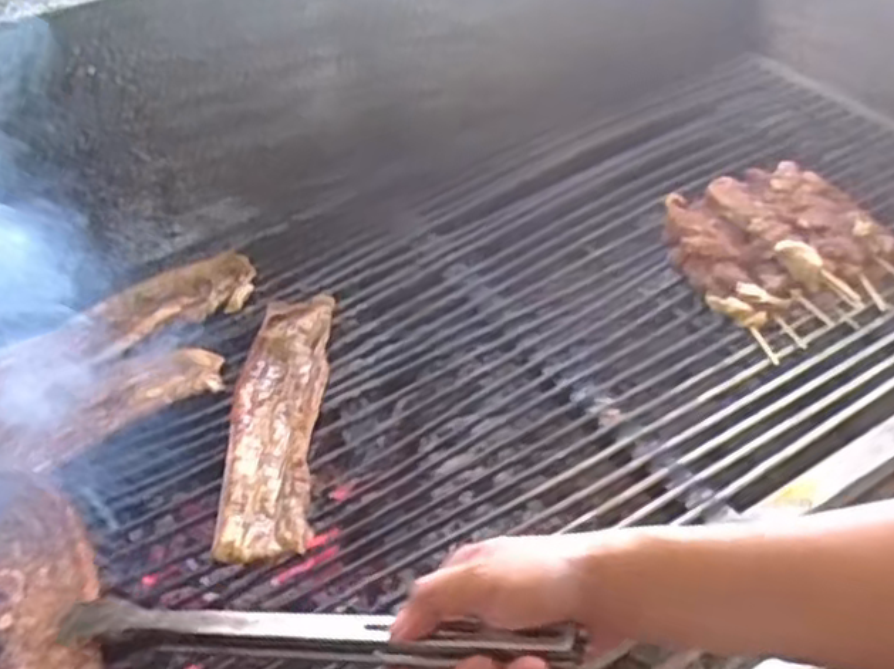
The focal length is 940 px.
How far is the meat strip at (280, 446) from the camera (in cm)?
74.8
